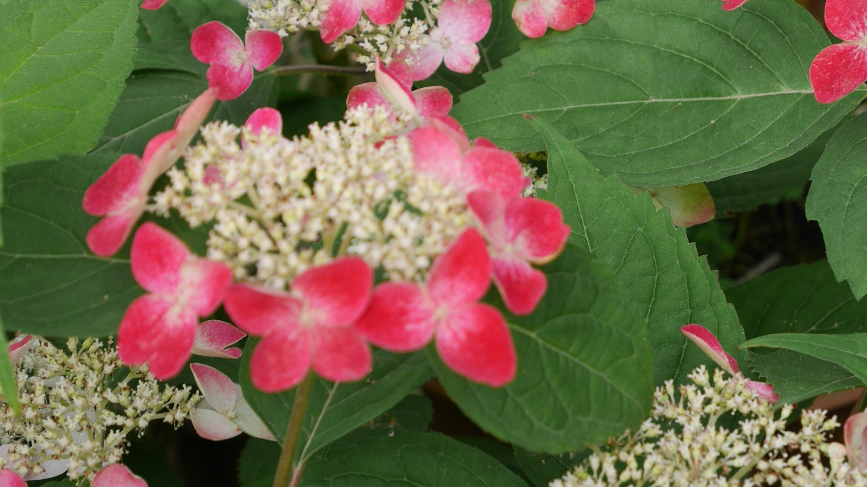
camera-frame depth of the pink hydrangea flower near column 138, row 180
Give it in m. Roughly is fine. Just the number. 0.33
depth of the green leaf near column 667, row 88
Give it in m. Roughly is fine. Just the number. 0.42
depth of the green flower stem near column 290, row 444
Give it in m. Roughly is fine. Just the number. 0.34
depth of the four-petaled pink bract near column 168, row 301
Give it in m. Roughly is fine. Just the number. 0.32
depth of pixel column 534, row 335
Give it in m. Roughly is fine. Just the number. 0.33
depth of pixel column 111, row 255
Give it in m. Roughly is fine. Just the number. 0.33
